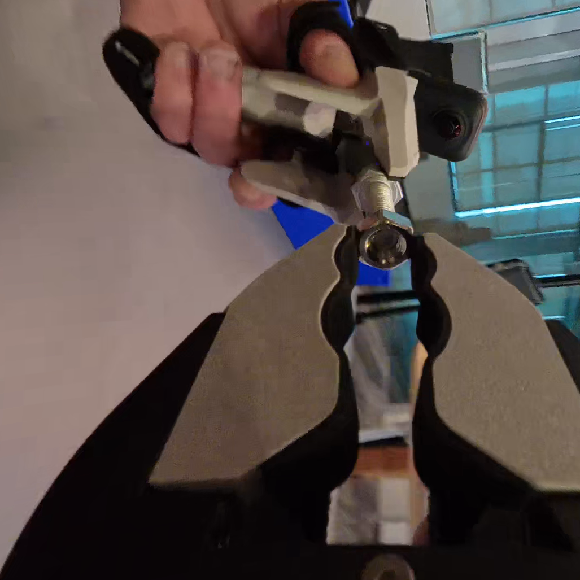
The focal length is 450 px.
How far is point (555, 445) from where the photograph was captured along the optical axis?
0.06 meters

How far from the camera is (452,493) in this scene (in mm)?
74

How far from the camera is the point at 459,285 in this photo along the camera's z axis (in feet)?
0.32

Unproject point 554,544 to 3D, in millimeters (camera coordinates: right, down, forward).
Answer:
(36, 34, 57)

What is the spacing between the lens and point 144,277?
323mm

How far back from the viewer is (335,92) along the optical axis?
0.17m

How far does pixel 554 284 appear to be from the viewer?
5.859 feet

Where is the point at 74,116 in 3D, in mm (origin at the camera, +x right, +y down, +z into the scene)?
(-114, -99, 282)

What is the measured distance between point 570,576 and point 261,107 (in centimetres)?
20.6

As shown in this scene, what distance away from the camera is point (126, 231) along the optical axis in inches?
12.28

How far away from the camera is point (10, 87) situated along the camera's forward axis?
9.79 inches

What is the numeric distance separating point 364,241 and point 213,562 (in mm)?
93
